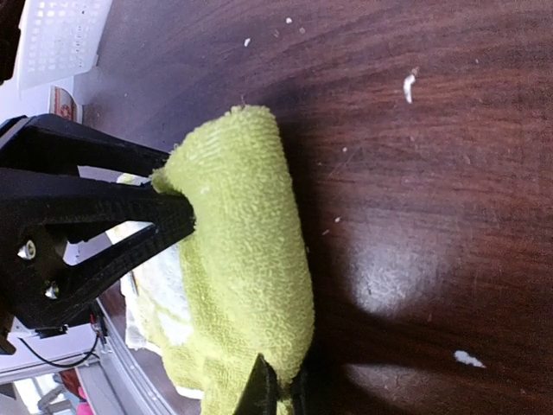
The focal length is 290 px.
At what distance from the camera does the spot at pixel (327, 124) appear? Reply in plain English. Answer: The spot at pixel (327, 124) sits 80mm from the camera.
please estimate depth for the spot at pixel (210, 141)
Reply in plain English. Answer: The depth of the spot at pixel (210, 141) is 82mm.
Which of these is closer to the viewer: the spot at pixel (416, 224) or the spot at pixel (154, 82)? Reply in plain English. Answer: Depth-wise, of the spot at pixel (416, 224) and the spot at pixel (154, 82), the nearer is the spot at pixel (416, 224).
